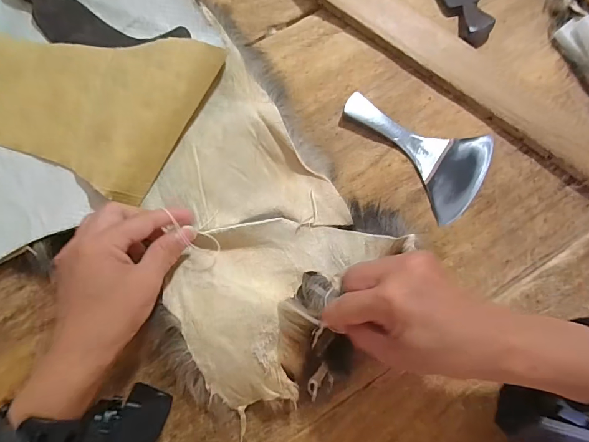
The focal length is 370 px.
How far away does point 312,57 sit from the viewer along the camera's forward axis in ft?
1.138

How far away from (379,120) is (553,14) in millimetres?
210

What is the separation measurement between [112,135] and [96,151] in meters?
0.019

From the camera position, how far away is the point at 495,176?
1.070 feet

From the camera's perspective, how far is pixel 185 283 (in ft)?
0.983

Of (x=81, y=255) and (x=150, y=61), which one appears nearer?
(x=81, y=255)

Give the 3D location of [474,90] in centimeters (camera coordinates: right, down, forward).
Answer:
(16.3, -11.8, 32.4)

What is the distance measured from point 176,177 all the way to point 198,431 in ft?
0.671

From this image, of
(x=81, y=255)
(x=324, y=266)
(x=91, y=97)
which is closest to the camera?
(x=81, y=255)

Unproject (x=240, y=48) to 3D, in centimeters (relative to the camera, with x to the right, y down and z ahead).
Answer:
(-4.7, -15.3, 33.3)

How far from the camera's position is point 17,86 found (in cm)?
32.9

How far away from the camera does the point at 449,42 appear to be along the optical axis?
334 mm

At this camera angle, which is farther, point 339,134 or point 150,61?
point 339,134

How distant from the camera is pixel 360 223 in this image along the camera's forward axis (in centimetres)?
30.9

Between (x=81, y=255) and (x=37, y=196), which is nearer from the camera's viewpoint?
(x=81, y=255)

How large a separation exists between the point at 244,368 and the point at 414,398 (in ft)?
0.465

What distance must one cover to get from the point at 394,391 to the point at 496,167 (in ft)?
0.715

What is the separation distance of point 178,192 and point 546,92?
345 mm

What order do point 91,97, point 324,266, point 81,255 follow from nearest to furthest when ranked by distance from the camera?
point 81,255
point 324,266
point 91,97

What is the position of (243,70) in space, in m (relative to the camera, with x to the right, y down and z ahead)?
(-0.044, -0.130, 0.325)

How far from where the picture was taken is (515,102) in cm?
32.1

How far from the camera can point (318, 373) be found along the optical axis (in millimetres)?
288

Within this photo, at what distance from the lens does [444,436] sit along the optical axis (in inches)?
11.57
